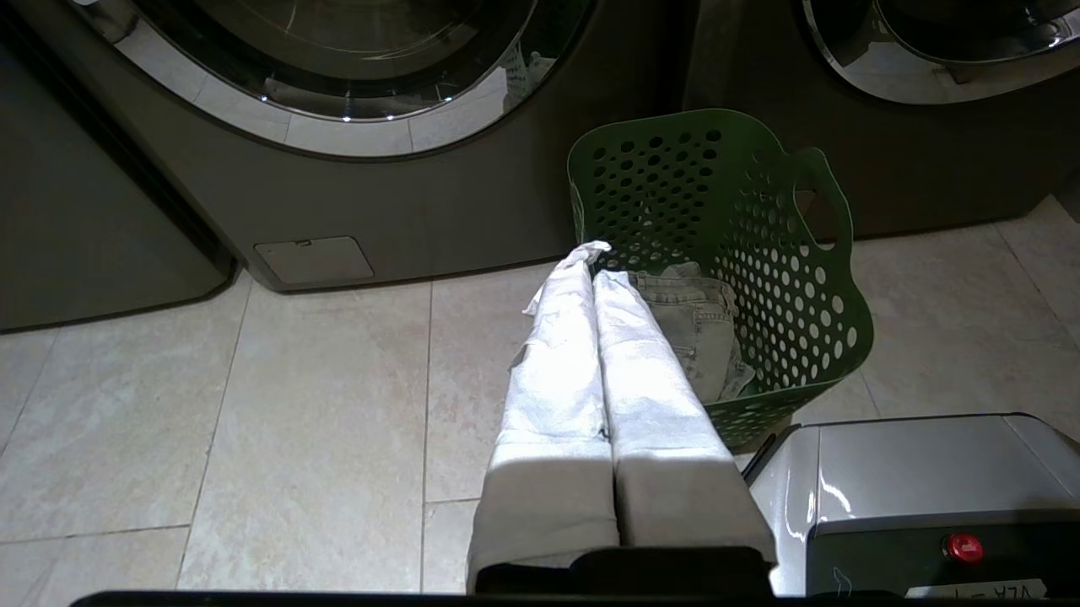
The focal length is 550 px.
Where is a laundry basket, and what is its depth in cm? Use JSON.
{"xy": [688, 178], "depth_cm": 79.9}
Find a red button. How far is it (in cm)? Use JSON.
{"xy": [962, 542], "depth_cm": 47.5}
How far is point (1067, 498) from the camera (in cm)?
48.7
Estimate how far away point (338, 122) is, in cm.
66.6
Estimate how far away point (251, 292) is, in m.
1.00
